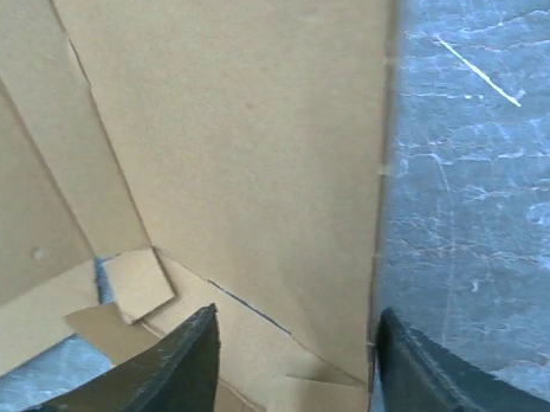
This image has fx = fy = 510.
Is the cardboard strip at <21, 328> to your left, gripper-wise? yes
The gripper must shift which way to line up with the box at <66, 118>, left or right? left
Does the TCP fall short of the cardboard strip at <21, 328> after 8.2cm along its heading? no
